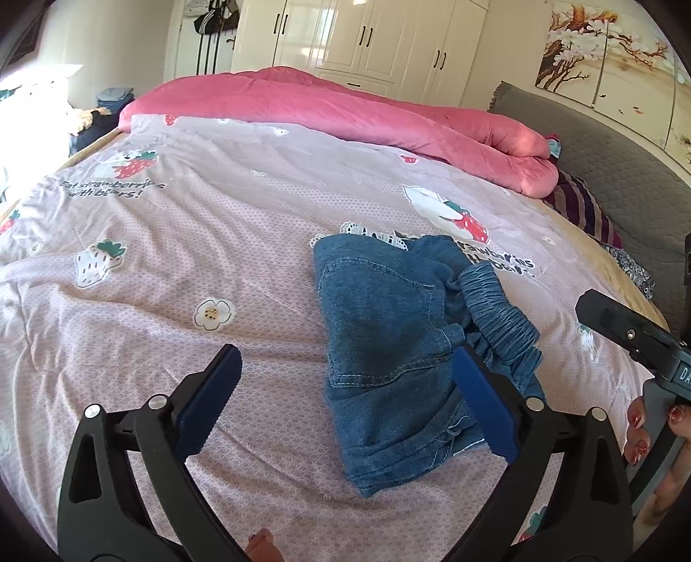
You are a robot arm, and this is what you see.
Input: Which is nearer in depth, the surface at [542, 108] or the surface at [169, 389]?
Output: The surface at [169, 389]
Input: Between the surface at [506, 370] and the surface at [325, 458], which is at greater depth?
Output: The surface at [506, 370]
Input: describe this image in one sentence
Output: A gripper with two dark jaws is held over a bed with a strawberry-print sheet, where a folded blue denim garment lies in front of a bunched-up pink quilt and white cabinets.
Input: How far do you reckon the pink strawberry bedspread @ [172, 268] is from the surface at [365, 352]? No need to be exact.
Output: 19 cm
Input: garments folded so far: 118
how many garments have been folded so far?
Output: 118 garments have been folded so far.
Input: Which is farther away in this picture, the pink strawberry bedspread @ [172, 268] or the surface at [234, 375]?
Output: The pink strawberry bedspread @ [172, 268]
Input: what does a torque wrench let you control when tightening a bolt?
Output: The tightening torque
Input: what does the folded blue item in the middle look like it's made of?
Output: It looks like denim.
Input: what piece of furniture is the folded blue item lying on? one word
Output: Bed
